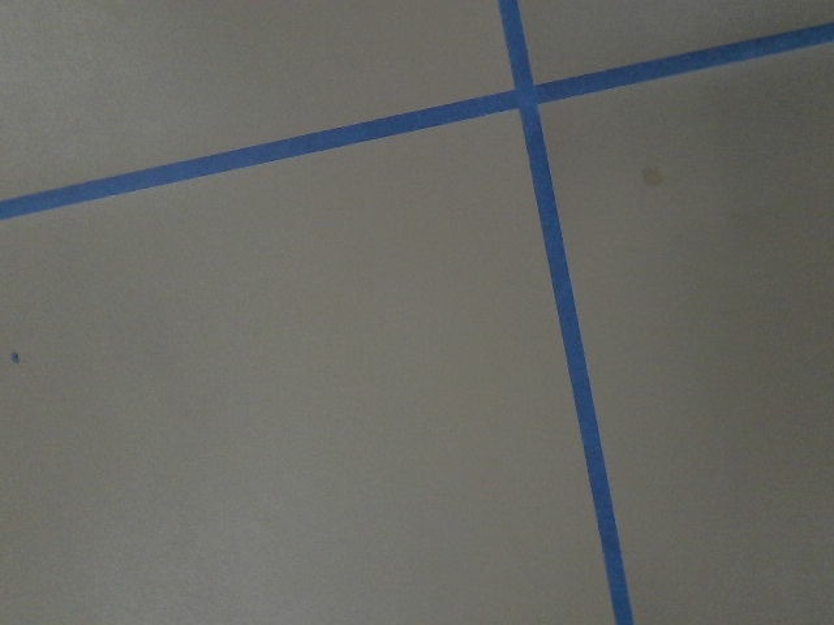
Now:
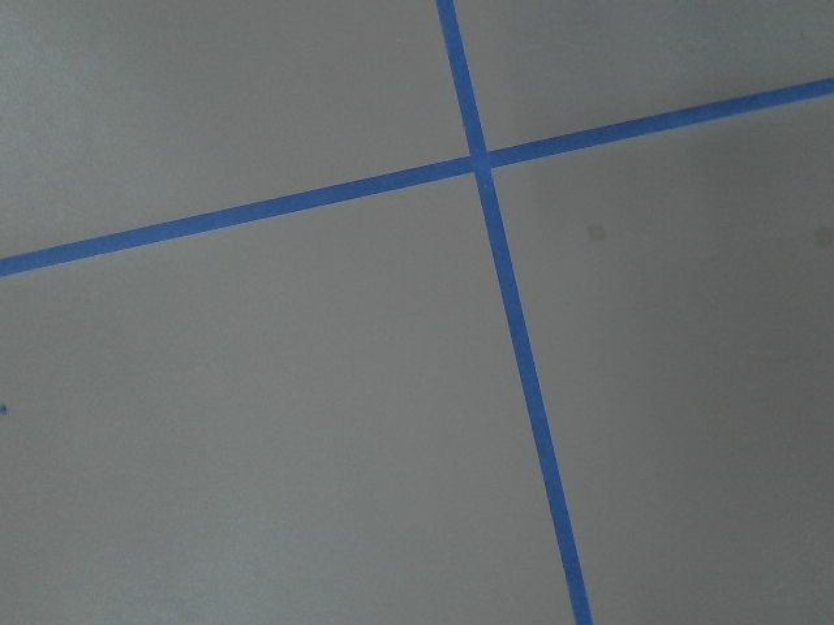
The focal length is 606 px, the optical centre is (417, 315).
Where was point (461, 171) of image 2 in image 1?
[505, 107]
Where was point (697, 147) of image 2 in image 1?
[768, 83]
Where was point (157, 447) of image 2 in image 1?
[175, 401]
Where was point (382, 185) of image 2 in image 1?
[417, 122]
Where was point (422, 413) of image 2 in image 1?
[456, 371]
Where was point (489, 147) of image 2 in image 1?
[536, 81]
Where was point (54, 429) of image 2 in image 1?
[68, 379]
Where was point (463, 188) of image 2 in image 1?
[506, 125]
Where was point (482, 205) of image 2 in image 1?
[527, 145]
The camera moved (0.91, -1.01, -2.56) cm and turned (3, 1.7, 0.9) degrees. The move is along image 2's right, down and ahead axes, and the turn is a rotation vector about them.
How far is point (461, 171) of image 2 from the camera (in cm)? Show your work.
Same point in image 1: (505, 107)
Lens distortion: small
Corrected for the turn = (505, 107) rotated by (-3, -1.7, -0.9) degrees = (482, 141)
Parallax in y = 141 - 171 = -30 px
Pixels from centre = 141 - 315 = -174 px
Depth = (focal length * move down - pixels from centre * move ahead) / parallax = (606 * (-1.01) - (-174) * (-2.56)) / (-30) = (-612.06 - 445.44) / (-30) = -1057.5 / (-30) = 35.2 cm
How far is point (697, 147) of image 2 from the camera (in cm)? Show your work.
Same point in image 1: (768, 83)
Lens distortion: small
Corrected for the turn = (768, 83) rotated by (-3, -1.7, -0.9) degrees = (735, 117)
Parallax in x = 735 - 697 = 38 px
Pixels from centre = 735 - 417 = 318 px
Depth = (focal length * move right - pixels from centre * move ahead) / parallax = (606 * 0.91 - 318 * (-2.56)) / 38 = (551.46 - (-814.08)) / 38 = 1365.54 / 38 = 35.9 cm
